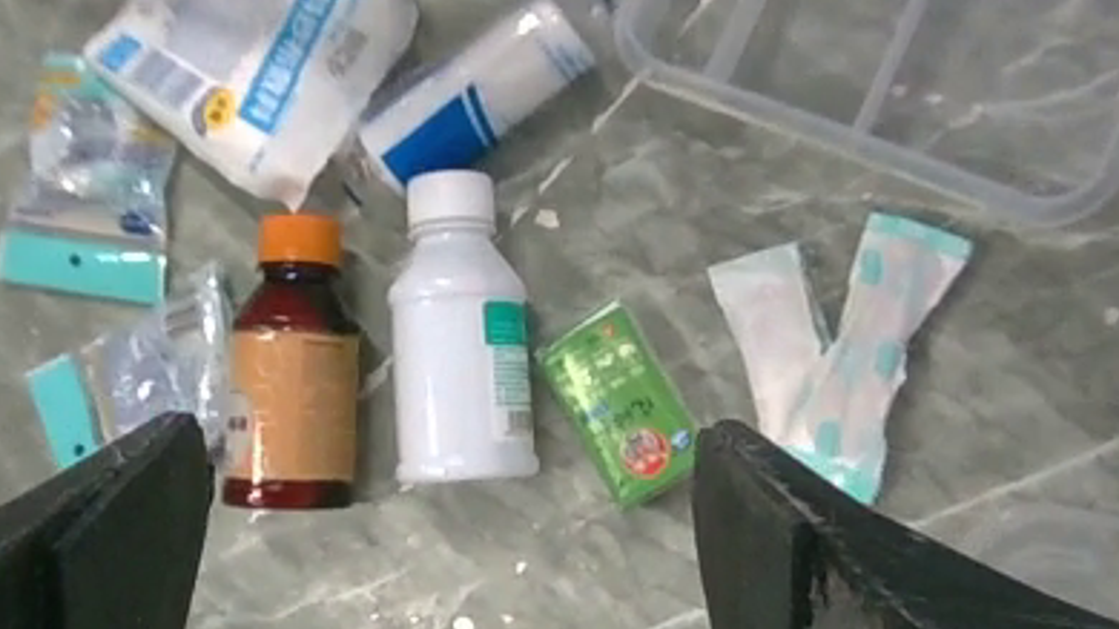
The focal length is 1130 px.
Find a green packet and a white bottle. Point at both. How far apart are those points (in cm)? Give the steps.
Green packet: pixel (606, 377), depth ≈ 35.6 cm
White bottle: pixel (460, 300), depth ≈ 35.3 cm
Gap across the image ≈ 5.2 cm
Depth gap = 35.6 - 35.3 = 0.3 cm
Straight-line distance = sqrt(gap across the image^2 + depth gap^2) = sqrt(5.2^2 + 0.3^2) = 5.2 cm
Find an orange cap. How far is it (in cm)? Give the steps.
Position in the image: (294, 236)
Opposite edges: (259, 239), (340, 239)
Span in pixels = 340 - 259 = 81 px
Real span ≈ 2.7 cm
Depth = focal length * real span / span in pixels = 1130 * 2.7 / 81 = 37.7 cm
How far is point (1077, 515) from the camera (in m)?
0.328
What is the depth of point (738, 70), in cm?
37.6
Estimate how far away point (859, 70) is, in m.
0.364
